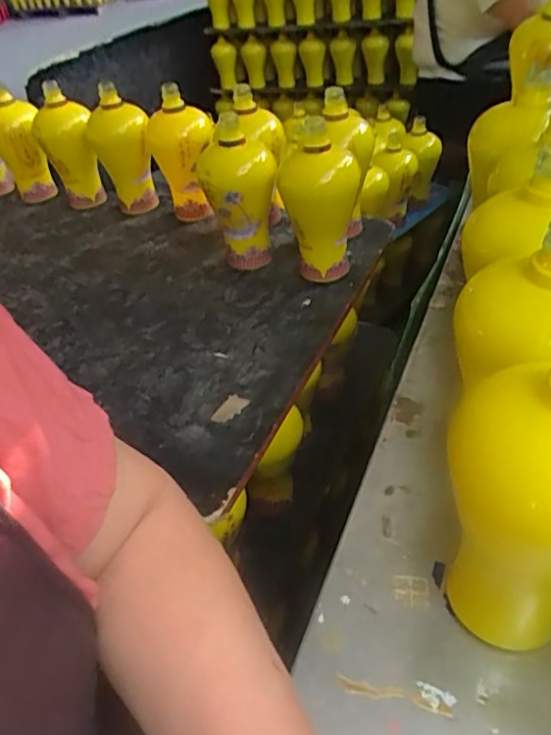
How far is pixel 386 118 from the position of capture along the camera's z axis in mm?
1176

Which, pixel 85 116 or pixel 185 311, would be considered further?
pixel 85 116

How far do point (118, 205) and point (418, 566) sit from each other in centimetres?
84.4

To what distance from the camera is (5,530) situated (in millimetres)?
245

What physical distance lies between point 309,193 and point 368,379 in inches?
17.14

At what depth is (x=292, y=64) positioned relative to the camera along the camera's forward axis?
5.456 ft

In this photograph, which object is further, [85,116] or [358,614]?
[85,116]

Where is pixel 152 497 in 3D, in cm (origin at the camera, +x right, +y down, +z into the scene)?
(-7.2, 7.6, 34.6)

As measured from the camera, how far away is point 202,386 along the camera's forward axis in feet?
2.268

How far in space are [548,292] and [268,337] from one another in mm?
429

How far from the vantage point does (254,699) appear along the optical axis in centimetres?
26.5

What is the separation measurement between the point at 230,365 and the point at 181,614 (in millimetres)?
440

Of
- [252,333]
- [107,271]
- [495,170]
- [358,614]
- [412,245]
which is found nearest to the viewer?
[358,614]

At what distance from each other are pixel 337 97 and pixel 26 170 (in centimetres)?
59.4

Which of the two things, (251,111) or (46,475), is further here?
(251,111)

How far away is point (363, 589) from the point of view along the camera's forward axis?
0.402 m

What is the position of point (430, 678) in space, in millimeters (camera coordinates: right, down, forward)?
(93, 186, 353)

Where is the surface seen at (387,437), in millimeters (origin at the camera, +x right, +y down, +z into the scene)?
(96, 60, 506)

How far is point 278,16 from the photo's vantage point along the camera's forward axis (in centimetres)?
163.9

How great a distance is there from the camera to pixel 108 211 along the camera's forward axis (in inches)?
41.03

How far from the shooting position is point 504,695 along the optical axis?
0.345 m

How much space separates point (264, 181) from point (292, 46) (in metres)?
1.042

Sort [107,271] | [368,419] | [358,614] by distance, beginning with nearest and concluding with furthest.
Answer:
1. [358,614]
2. [107,271]
3. [368,419]
